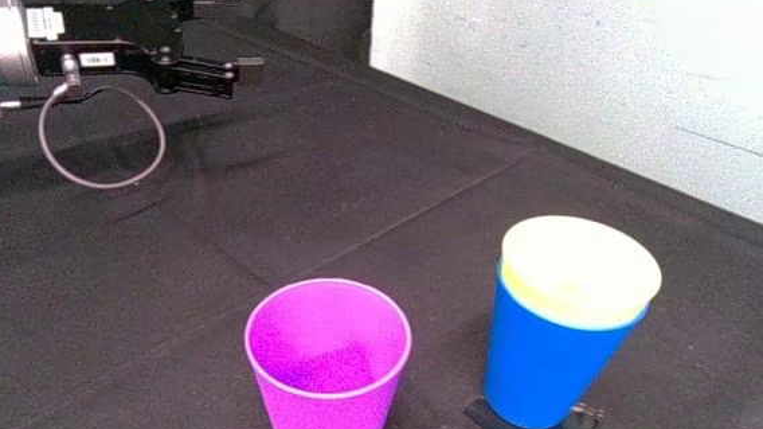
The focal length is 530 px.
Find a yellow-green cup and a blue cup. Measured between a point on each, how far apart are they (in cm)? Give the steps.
Yellow-green cup: pixel (579, 265), depth ≈ 22.2 cm
Blue cup: pixel (546, 365), depth ≈ 23.1 cm
Offset across the image ≈ 4.4 cm
Depth offset = 23.1 - 22.2 = 0.9 cm
Distance = sqrt(offset across the image^2 + depth offset^2) = sqrt(4.4^2 + 0.9^2) = 4.5 cm
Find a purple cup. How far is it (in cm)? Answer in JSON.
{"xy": [328, 381], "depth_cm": 26.6}
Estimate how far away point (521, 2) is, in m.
0.765
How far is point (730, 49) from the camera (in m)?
0.600
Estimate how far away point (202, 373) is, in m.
0.296
